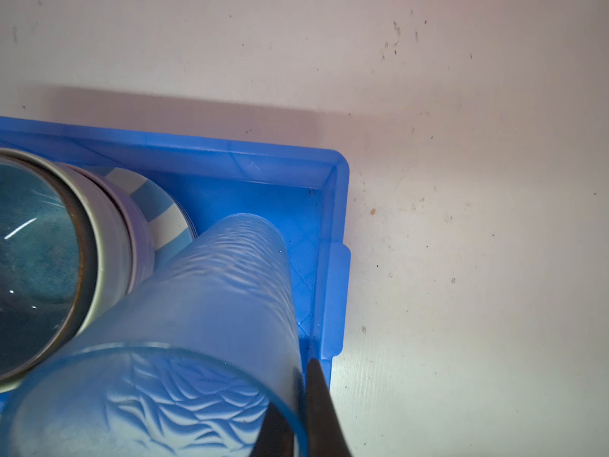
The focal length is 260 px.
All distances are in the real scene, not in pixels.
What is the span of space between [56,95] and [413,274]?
503 mm

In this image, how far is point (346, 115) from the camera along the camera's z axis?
0.326 meters

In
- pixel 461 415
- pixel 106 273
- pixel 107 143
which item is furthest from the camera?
pixel 461 415

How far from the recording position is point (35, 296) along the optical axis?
0.219 m

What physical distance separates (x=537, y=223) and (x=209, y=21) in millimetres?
481

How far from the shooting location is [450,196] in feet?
1.058

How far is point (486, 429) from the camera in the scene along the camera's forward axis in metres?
0.311

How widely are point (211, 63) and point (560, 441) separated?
0.613 metres

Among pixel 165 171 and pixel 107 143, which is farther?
pixel 165 171

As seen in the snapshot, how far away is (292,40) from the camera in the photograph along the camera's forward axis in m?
0.330

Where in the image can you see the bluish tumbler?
[207, 317]

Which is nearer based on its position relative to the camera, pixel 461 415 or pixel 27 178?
pixel 27 178

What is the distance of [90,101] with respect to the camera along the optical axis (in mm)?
325

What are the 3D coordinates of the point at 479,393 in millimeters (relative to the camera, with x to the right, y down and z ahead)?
(213, 187, 313)

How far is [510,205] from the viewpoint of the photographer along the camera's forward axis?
0.322 meters

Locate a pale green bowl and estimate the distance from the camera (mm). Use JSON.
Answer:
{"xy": [108, 261], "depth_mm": 176}

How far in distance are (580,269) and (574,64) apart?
24.3 centimetres

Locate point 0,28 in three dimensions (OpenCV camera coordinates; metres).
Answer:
(-0.398, -0.247, 0.329)

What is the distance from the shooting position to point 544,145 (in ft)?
1.068
